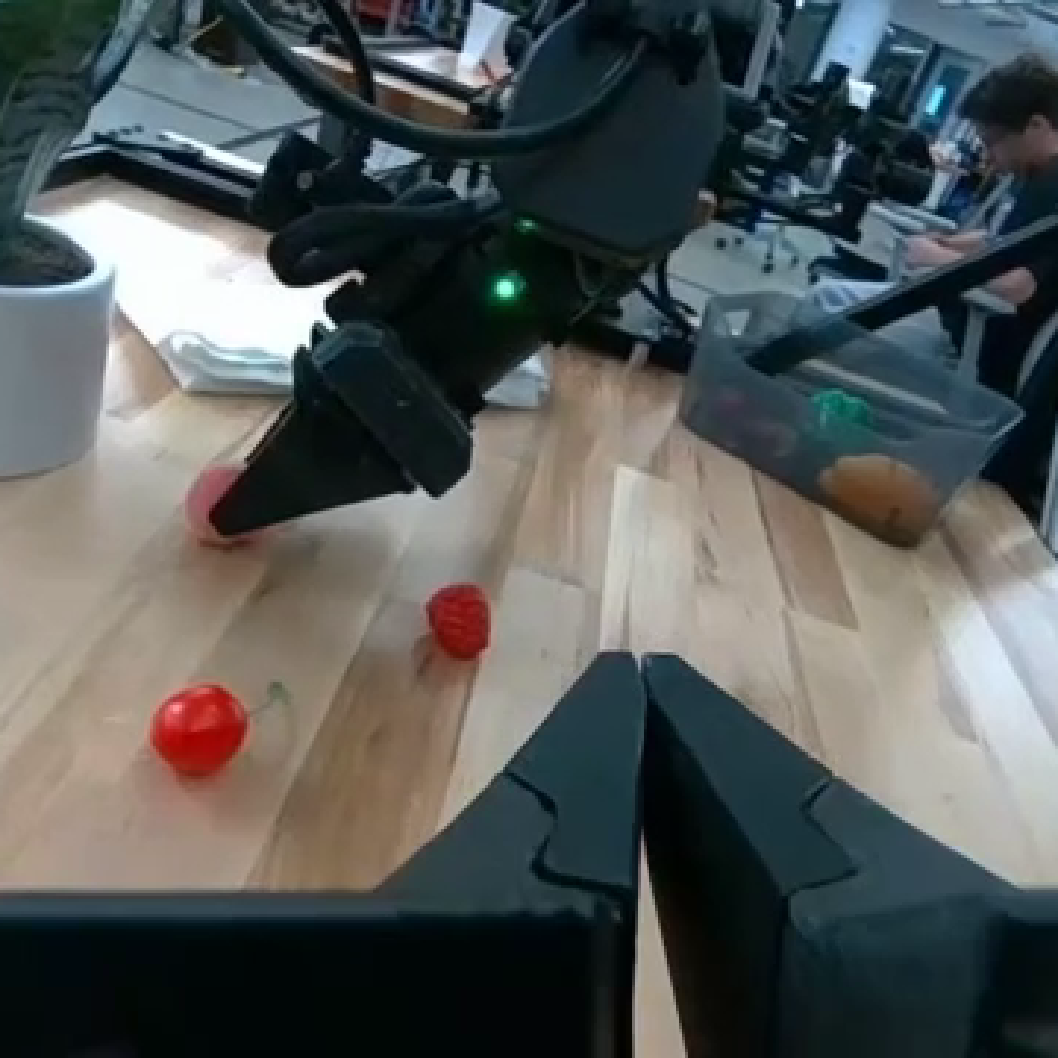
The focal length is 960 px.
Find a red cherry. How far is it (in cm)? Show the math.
Location: (198, 724)
Endpoints: (166, 762), (234, 694)
Size in the image = sqrt((234 - 166)^2 + (762 - 694)^2) = 96 px
True size: about 2.5 cm
Distance = focal length * true size / size in the image = 960 * 2.5 / 96 = 25.0 cm
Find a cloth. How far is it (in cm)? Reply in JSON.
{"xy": [218, 368], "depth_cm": 46.8}
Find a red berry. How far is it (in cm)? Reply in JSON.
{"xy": [459, 603], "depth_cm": 35.3}
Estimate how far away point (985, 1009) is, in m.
0.038
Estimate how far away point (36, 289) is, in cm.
35.0
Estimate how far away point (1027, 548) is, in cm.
65.6
